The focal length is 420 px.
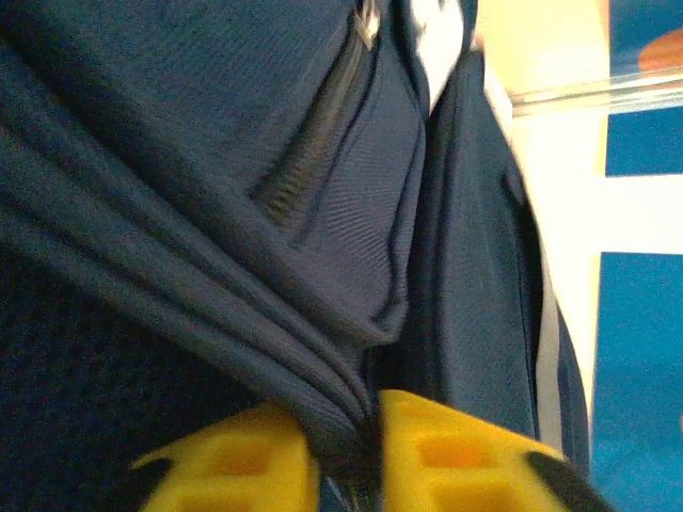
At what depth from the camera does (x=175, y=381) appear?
7.8cm

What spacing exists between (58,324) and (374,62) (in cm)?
15.6

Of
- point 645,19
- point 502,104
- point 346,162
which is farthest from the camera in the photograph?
point 502,104

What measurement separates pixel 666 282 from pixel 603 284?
0.245ft

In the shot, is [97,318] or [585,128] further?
[585,128]

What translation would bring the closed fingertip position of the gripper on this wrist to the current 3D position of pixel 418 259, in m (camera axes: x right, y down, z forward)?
(0.029, -0.033, 0.075)

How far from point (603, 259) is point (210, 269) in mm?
677

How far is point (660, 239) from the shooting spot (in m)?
0.580

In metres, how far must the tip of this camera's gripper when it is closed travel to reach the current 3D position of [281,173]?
0.064

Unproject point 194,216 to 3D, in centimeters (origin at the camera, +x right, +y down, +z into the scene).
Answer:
(-2.7, -0.7, 7.8)

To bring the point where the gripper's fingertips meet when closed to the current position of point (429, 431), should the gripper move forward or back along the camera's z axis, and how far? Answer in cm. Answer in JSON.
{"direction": "back", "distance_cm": 2.2}

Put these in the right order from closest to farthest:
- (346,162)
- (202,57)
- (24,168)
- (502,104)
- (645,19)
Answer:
(24,168), (202,57), (346,162), (645,19), (502,104)

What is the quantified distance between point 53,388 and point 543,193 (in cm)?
71.1

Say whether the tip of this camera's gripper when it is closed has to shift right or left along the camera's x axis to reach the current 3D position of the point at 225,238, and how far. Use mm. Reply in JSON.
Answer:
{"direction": "left", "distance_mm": 24}

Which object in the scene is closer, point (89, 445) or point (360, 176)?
point (89, 445)

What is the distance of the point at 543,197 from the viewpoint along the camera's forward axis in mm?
663

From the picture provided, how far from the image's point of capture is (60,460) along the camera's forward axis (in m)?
0.065

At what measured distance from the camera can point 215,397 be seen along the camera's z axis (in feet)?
0.275

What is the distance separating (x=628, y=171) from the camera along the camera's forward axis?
60.4 centimetres

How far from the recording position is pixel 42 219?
62mm

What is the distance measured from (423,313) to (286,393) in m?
0.099

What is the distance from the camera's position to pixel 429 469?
6.0cm

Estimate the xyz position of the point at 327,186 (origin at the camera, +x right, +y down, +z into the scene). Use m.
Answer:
(-0.005, -0.022, 0.132)

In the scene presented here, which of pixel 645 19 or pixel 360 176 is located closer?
pixel 360 176

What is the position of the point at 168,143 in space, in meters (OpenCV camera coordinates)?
(-0.031, -0.020, 0.075)

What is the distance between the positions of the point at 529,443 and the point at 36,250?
8.2cm

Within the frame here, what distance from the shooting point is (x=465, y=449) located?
0.070 m
